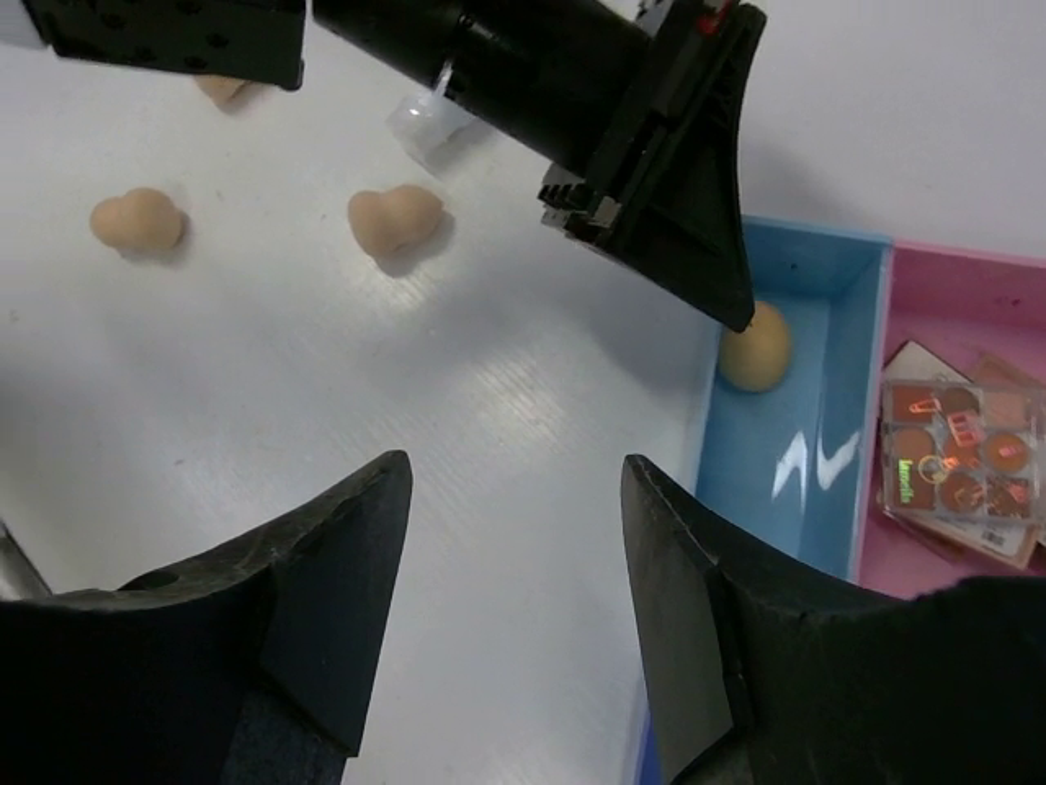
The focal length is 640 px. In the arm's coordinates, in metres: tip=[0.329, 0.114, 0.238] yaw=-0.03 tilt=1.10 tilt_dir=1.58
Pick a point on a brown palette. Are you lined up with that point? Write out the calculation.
Brown palette: at (960, 442)
Going straight down, the gripper lands at: (563, 508)
Offset right in the image: about 0.191 m
Offset up in the image: about 0.028 m
Image right, in the arm's axes = (cos(yaw), sin(yaw)) = (cos(-0.03), sin(-0.03)) = (1.000, -0.030)
Image up, in the arm's axes = (-sin(yaw), cos(yaw)) = (0.030, 1.000)
Move = offset right * image right + offset up * image up = 0.191 * (1.000, -0.030) + 0.028 * (0.030, 1.000) = (0.192, 0.022) m
New position = tip + move = (0.329, 0.114) + (0.192, 0.022) = (0.521, 0.136) m
Distance to move = sqrt(0.192^2 + 0.022^2) = 0.193 m
Lined up (within 0.02 m)? 0.193 >= 0.02, so no
